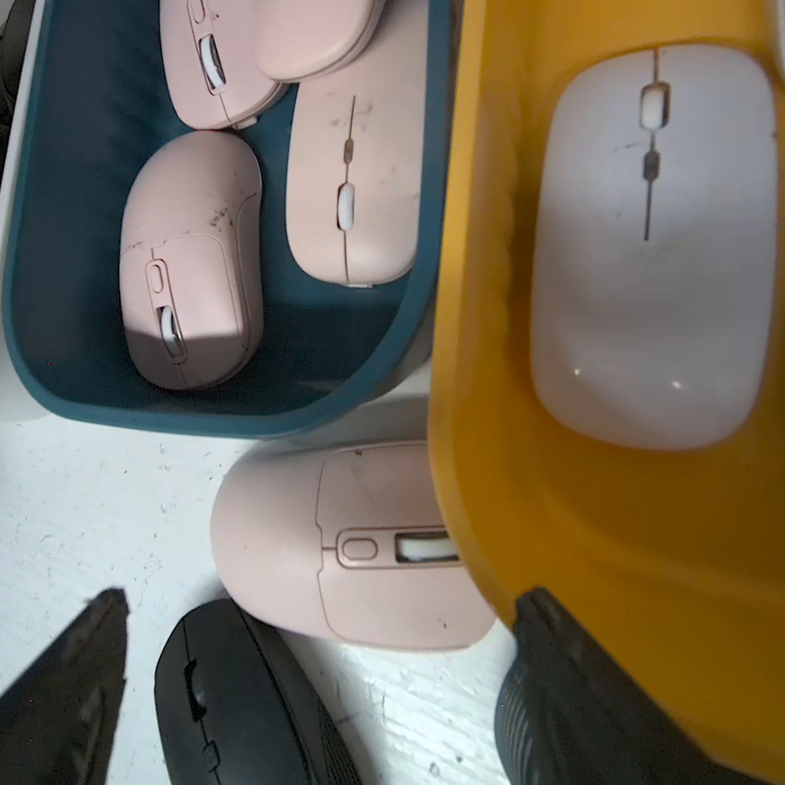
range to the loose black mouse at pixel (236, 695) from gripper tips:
10 centimeters
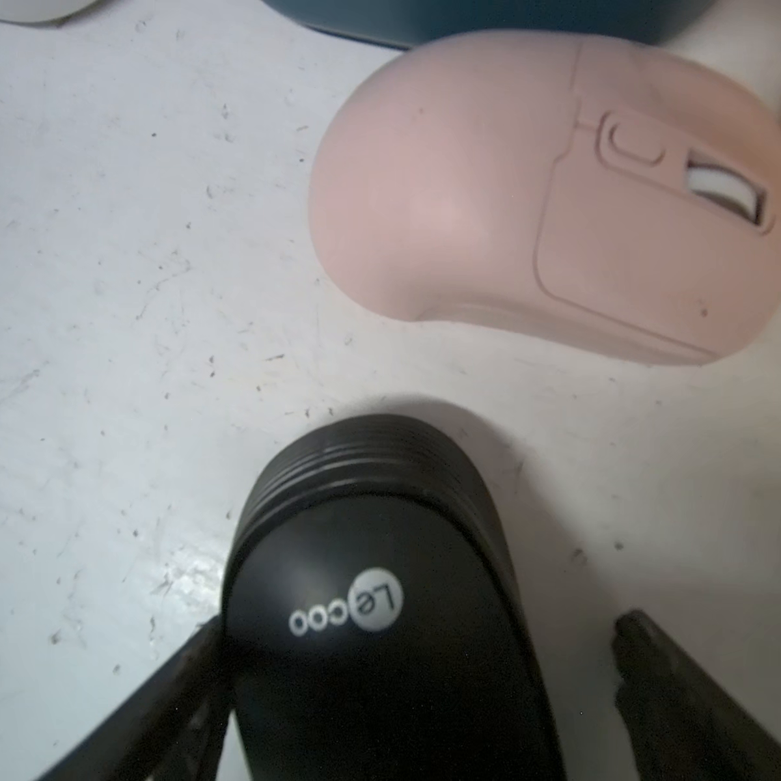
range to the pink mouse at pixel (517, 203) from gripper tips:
8 centimeters
